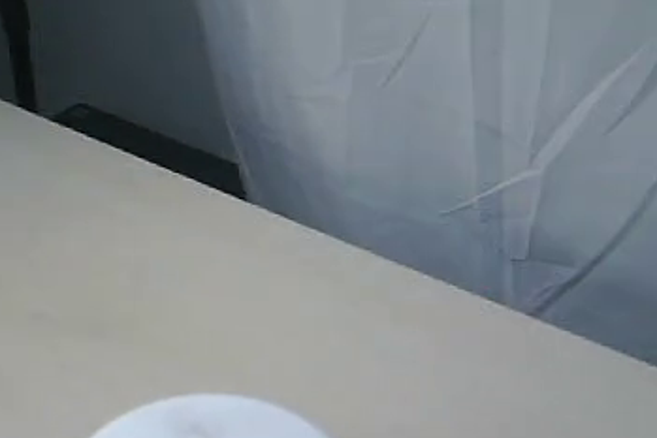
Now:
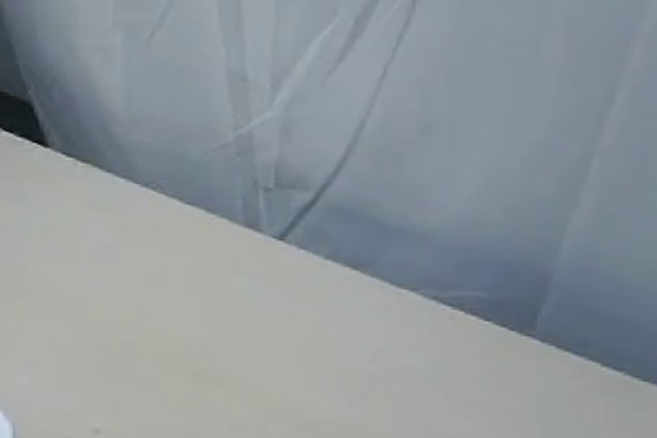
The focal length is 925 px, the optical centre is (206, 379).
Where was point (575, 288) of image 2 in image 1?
out of view
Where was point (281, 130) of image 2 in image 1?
[541, 192]
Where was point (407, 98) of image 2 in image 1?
out of view
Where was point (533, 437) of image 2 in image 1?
out of view
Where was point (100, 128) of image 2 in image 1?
[313, 186]
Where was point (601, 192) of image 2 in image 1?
out of view
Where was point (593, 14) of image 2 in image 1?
out of view
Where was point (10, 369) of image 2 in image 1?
out of view
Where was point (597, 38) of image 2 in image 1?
out of view
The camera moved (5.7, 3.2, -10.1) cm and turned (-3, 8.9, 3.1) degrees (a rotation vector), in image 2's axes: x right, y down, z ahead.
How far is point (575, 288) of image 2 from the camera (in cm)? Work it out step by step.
Match in image 1: out of view, so can't triangulate
Estimated depth ~ 67.4 cm
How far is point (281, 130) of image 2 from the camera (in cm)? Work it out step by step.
Match in image 1: (541, 192)
Lens distortion: small
Without the rotation = (541, 192) rotated by (3, -8.9, -3.1) degrees = (378, 136)
Shift in x = 378 - 281 = 97 px
Pixels from centre = 378 - 206 = 172 px
Depth = (focal length * move right - pixels from centre * move ahead) / shift = (925 * 5.7 - 172 * (-10.1)) / 97 = (5272.5 - (-1737.2)) / 97 = 7009.7 / 97 = 72.3 cm
